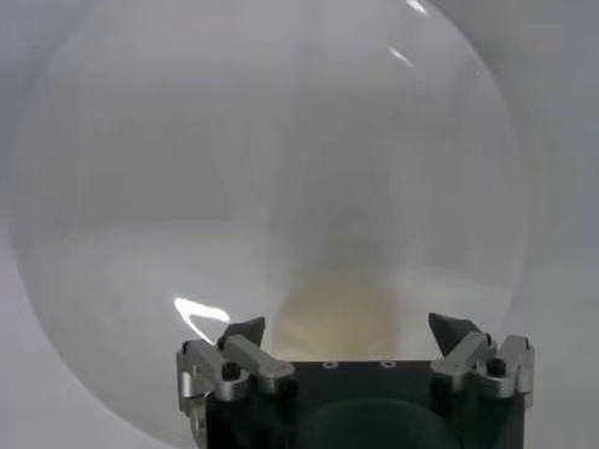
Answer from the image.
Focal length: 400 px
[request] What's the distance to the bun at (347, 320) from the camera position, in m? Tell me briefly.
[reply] Estimated at 0.271 m.
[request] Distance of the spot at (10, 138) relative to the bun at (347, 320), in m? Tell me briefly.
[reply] About 0.240 m, straight-line.
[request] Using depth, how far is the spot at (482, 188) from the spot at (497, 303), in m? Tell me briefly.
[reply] Just about 0.075 m.
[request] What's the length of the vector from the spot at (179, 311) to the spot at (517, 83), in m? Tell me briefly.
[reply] Close to 0.278 m.
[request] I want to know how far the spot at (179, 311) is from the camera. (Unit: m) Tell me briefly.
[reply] Estimated at 0.267 m.
